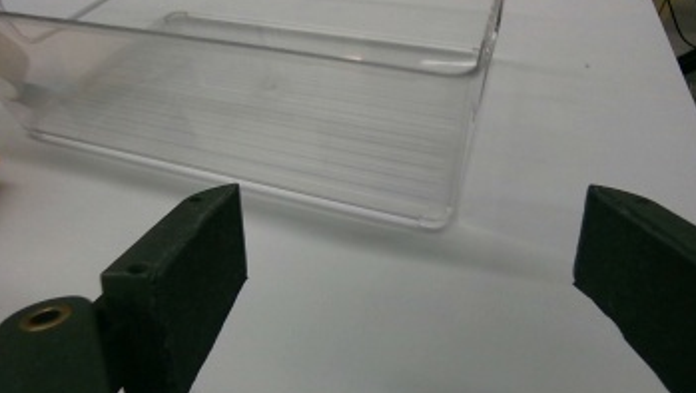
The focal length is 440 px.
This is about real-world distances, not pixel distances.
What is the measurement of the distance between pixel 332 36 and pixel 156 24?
0.477ft

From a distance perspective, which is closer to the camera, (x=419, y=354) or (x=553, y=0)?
(x=419, y=354)

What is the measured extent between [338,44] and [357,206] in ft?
0.473

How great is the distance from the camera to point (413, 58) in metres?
0.276

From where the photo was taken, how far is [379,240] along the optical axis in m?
0.187

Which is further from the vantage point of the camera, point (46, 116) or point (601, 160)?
point (46, 116)

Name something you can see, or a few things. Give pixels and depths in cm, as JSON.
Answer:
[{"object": "bin", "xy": [252, 108], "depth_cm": 18.5}]

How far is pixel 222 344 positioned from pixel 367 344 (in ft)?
0.174

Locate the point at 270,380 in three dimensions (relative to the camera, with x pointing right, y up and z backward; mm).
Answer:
(-26, -63, -152)

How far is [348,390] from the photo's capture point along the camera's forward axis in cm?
14.8

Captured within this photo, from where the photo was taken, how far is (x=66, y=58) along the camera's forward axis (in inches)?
8.01

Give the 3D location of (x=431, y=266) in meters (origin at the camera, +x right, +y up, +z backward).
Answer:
(0.034, -0.028, -0.176)

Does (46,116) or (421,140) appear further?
(46,116)

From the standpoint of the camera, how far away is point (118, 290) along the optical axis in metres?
0.063

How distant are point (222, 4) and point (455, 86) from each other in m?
0.273

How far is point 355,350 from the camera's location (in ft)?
0.514

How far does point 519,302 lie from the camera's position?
162mm

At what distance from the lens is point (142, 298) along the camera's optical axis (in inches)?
2.50
